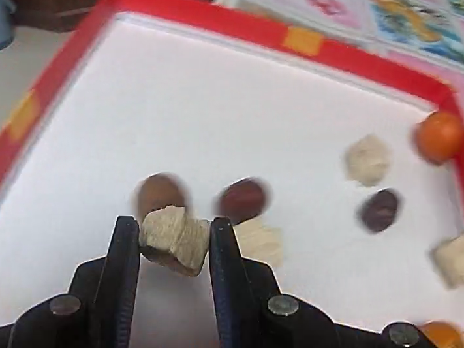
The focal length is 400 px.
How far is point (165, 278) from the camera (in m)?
0.160
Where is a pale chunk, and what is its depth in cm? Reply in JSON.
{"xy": [459, 258], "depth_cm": 16.1}
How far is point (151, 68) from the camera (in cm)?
25.2
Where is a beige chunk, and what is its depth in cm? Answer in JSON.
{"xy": [176, 240], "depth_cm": 11.4}
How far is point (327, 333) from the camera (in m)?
0.067
